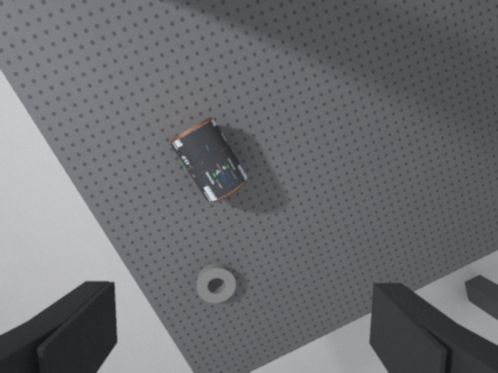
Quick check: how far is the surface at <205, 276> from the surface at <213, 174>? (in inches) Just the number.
8
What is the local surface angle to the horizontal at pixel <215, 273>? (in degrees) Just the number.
1
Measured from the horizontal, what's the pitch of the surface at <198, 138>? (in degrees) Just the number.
7
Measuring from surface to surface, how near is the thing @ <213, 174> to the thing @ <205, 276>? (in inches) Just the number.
5
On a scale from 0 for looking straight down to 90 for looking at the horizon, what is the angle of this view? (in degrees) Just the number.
16
